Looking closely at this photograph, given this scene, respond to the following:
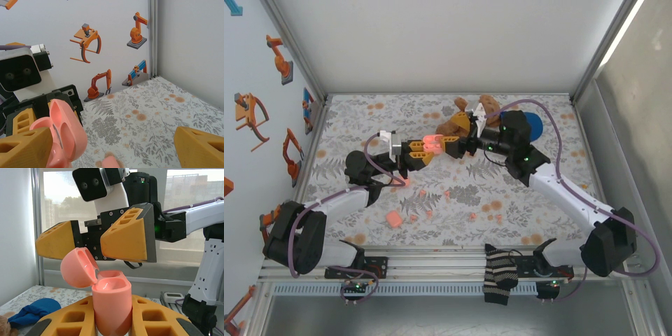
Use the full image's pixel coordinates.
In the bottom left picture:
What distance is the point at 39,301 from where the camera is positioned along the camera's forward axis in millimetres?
577

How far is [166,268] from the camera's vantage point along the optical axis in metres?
0.802

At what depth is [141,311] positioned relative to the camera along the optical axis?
0.068 meters

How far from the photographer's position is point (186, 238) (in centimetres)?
76.3

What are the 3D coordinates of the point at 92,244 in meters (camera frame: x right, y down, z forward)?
(-0.028, -0.012, 0.209)

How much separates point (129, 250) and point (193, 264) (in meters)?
0.820

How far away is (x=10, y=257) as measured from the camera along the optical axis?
2.171 ft

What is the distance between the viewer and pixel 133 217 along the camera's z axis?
11.6 cm

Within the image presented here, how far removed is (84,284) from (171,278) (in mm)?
834

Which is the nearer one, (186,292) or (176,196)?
(176,196)

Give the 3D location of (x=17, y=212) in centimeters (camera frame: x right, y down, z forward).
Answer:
(-46.6, -20.0, 68.5)

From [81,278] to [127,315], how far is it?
3.0 cm

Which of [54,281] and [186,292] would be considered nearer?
[186,292]

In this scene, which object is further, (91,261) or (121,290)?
(91,261)

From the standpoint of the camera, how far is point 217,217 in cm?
33.7

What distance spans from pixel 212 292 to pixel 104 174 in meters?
0.434

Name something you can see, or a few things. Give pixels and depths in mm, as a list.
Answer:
- pink charging case [111, 303]: 65 mm
- blue cloth [29, 313]: 491 mm

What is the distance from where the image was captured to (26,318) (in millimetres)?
464
